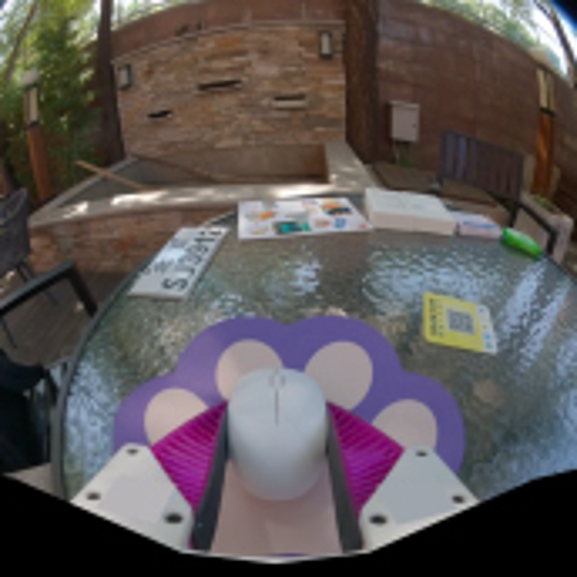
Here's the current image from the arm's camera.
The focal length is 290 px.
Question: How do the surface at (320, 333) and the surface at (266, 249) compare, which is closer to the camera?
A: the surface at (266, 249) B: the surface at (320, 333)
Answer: B

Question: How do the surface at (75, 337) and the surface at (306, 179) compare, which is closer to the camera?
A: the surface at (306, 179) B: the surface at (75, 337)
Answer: B

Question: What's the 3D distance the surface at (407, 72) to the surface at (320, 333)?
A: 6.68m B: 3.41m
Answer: B

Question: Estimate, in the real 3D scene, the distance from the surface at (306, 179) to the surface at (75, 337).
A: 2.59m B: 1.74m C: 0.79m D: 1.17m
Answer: A

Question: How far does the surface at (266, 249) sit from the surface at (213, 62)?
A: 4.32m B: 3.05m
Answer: B

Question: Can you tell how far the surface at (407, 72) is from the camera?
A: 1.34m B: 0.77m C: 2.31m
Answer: C

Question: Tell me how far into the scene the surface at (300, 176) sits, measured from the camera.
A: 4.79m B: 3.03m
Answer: B

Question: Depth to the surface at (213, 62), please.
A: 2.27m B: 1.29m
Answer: A

